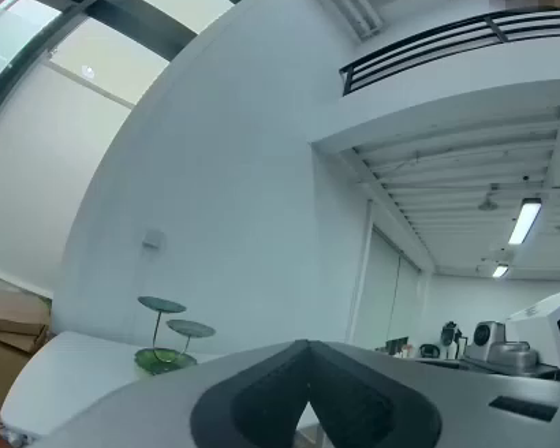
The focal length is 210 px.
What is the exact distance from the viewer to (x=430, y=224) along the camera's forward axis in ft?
9.190

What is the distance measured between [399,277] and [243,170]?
351.8cm

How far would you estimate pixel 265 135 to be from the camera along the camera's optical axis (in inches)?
56.27

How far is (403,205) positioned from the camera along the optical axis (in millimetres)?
2632

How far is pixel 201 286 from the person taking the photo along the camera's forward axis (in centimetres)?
108.6

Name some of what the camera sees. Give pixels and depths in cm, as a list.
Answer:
- stand (165,361): 68.5 cm

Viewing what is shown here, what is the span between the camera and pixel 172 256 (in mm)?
1009

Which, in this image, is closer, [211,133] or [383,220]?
[211,133]

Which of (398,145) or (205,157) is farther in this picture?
(398,145)

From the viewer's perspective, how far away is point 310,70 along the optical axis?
181.8cm

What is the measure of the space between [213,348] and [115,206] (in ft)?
3.023

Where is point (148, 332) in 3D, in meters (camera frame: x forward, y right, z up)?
(0.877, -0.673, -0.526)

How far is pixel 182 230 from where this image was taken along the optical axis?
1050 mm

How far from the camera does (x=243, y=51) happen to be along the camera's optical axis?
1.328 meters

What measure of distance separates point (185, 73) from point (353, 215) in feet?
6.235

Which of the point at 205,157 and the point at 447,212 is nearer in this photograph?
the point at 205,157

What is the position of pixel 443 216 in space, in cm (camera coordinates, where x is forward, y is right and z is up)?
(248.7, 238.0, 14.9)

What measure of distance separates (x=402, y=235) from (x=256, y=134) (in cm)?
277.4
